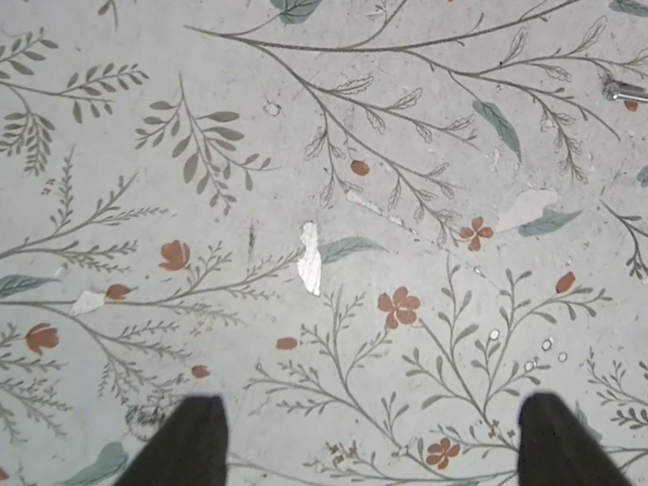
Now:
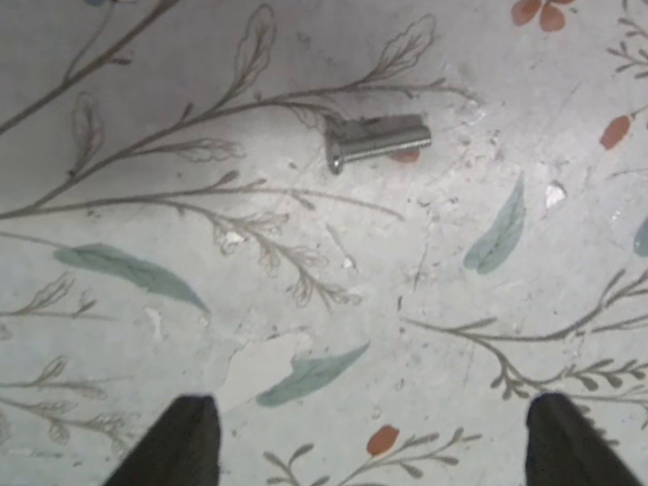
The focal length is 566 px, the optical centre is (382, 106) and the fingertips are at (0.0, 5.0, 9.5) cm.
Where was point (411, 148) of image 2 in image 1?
[636, 103]
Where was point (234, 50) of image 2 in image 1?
[586, 31]
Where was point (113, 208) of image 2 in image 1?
[508, 87]
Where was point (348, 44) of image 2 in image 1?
[627, 44]
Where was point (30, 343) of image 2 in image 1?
[437, 149]
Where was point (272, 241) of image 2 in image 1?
[563, 131]
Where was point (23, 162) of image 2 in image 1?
[485, 50]
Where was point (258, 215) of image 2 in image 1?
[563, 115]
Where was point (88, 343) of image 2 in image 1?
[461, 159]
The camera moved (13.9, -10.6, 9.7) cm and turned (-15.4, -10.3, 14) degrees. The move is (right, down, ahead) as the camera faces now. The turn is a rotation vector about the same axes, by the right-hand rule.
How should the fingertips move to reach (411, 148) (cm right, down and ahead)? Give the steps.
Same point in image 1: (636, 103)
Lens distortion: small
With the camera's turn undone = (636, 103) rotated by (15.4, 10.3, -14) degrees = (759, -149)
Shift in x = 759 - 411 = 348 px
Pixels from centre = 759 - 382 = 377 px
Depth = (focal length * move right - pixels from centre * move ahead) / shift = (566 * 13.9 - 377 * 9.7) / 348 = (7867.4 - 3656.9) / 348 = 4210.5 / 348 = 12.1 cm
Right of the camera = (x - centre x) * depth / focal length = (411 - 382) * 12.1 / 566 = 0.6 cm
Down from the camera = (y - centre y) * depth / focal length = (148 - 106) * 12.1 / 566 = 0.9 cm
From the fingertips = (right, down, depth) - fingertips = (0.6, 0.9, 12.1) - (0.0, 5.0, 9.5) = (0.6, -4.1, 2.6) cm
Would closing now pinch that exact spot? no
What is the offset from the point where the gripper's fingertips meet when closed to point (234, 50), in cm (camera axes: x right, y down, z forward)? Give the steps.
Same point in image 1: (586, 31)
Lens distortion: small
With the camera's turn undone = (586, 31) rotated by (15.4, 10.3, -14) degrees = (686, -219)
Shift in x = 686 - 234 = 452 px
Pixels from centre = 686 - 382 = 304 px
Depth = (focal length * move right - pixels from centre * move ahead) / shift = (566 * 13.9 - 304 * 9.7) / 452 = (7867.4 - 2948.8) / 452 = 4918.6 / 452 = 10.9 cm
Right of the camera = (x - centre x) * depth / focal length = (234 - 382) * 10.9 / 566 = -2.9 cm
Down from the camera = (y - centre y) * depth / focal length = (50 - 106) * 10.9 / 566 = -1.1 cm
From the fingertips = (right, down, depth) - fingertips = (-2.9, -1.1, 10.9) - (0.0, 5.0, 9.5) = (-2.9, -6.1, 1.4) cm
Would closing now pinch that exact spot? no
